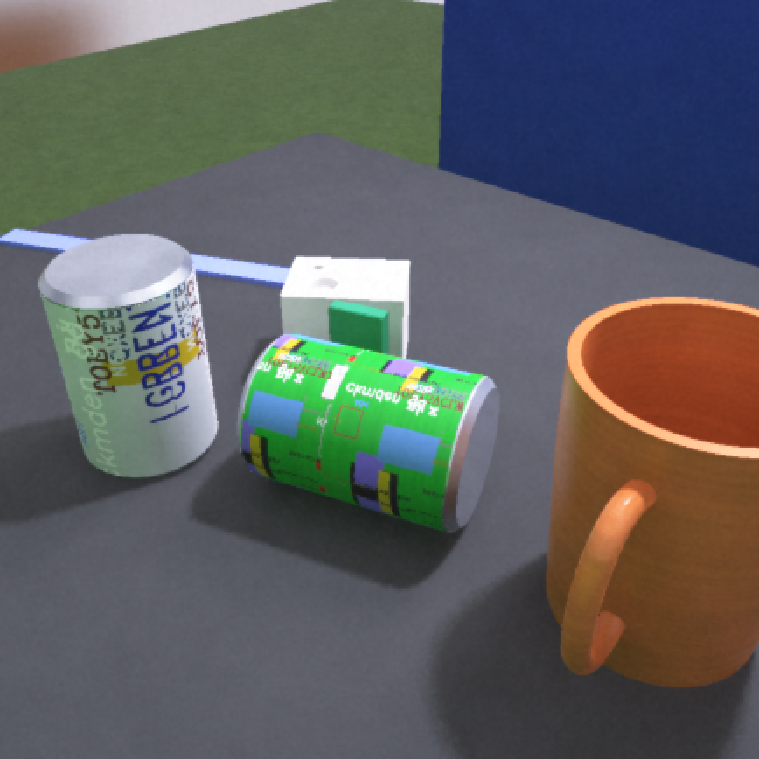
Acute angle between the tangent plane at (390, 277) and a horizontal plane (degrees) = 0
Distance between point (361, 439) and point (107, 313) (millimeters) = 127
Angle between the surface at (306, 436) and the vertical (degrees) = 25
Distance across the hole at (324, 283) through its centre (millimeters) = 16
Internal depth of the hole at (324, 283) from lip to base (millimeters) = 6
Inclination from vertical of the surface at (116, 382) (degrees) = 0
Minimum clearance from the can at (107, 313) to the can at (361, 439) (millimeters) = 35
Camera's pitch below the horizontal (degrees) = 35
